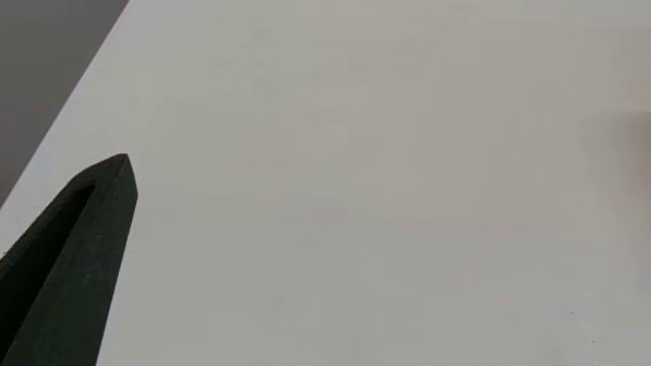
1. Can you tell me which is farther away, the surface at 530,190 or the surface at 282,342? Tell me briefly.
the surface at 530,190
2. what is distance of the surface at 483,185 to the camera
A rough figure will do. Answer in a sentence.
That's 43 cm.
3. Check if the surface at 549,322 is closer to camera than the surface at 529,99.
yes
